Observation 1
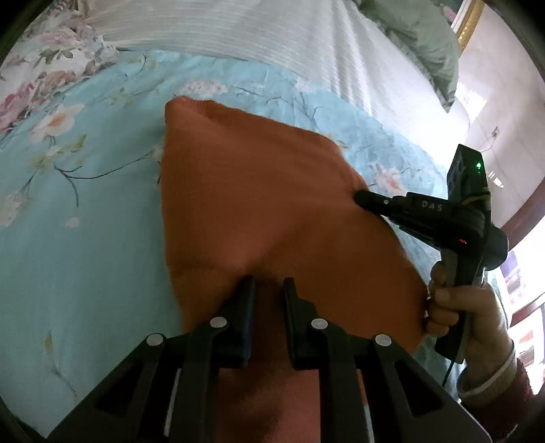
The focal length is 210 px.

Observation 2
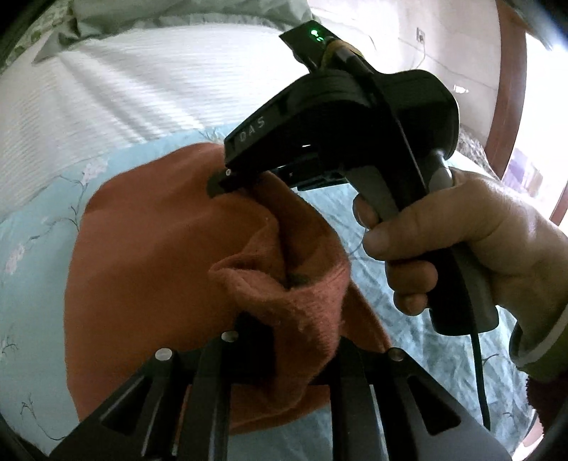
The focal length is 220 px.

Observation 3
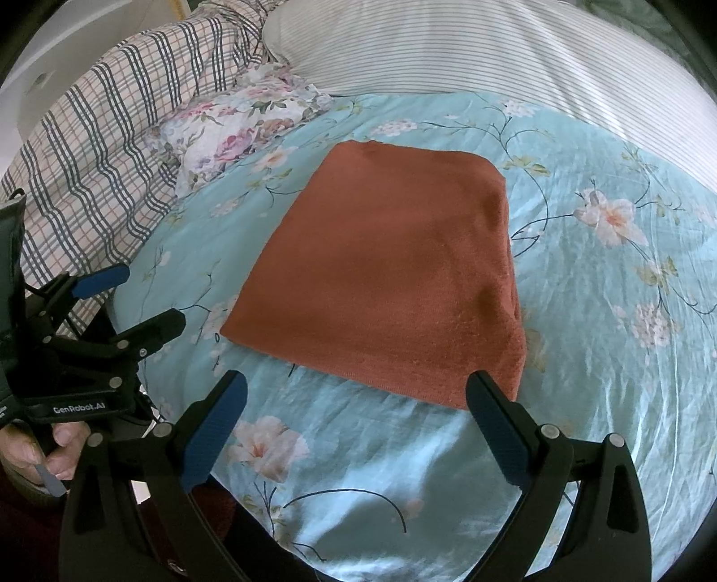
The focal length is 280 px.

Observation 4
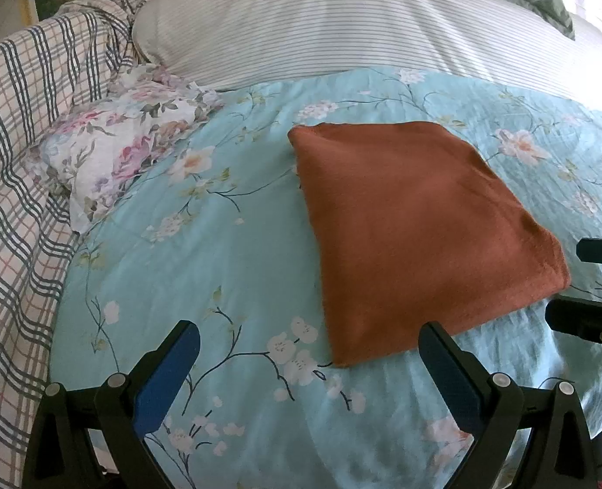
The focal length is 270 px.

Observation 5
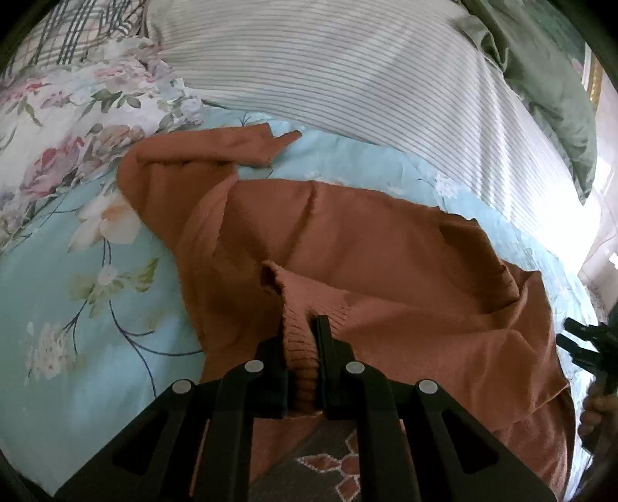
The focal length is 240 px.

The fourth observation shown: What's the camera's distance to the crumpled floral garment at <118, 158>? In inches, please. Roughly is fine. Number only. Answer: 15
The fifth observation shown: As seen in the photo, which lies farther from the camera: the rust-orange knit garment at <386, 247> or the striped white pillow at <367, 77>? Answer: striped white pillow
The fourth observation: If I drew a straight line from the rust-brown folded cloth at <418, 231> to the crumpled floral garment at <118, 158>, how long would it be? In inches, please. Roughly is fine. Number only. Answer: 19
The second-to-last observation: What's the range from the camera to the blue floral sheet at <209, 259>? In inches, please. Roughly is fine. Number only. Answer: 11
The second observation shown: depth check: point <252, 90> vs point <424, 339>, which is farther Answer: point <252, 90>
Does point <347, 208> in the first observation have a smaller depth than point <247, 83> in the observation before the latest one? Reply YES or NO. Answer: YES.
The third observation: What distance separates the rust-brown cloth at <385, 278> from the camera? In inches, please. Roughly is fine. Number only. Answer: 8
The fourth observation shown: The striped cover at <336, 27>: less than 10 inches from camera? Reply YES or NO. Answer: NO.
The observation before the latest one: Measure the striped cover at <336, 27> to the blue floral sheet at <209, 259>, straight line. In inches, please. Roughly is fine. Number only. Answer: 20
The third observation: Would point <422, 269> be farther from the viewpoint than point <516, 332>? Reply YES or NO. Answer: YES.
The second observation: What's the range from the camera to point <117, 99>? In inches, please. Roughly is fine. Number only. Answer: 10
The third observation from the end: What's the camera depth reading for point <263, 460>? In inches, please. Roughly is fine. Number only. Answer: 7
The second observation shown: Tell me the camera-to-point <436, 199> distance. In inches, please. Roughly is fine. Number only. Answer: 3
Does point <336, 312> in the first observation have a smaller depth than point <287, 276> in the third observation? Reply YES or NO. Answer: YES.
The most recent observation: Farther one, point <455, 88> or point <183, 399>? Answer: point <455, 88>
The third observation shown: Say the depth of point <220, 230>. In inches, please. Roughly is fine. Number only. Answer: 14
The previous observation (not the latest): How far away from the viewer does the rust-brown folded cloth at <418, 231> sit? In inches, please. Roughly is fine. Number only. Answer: 8
